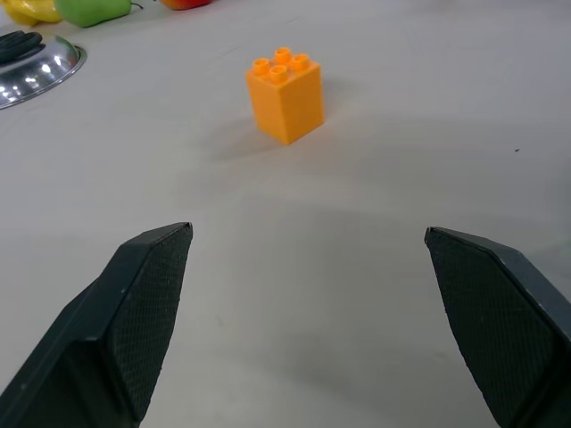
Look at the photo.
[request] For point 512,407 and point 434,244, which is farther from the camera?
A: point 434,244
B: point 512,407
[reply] A: point 434,244
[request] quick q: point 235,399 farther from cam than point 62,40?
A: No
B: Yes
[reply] A: No
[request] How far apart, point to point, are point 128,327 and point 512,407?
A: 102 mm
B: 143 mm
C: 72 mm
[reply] C: 72 mm
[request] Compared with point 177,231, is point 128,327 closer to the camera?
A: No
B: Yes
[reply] B: Yes
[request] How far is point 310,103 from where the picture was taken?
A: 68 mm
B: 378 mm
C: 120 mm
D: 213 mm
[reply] D: 213 mm
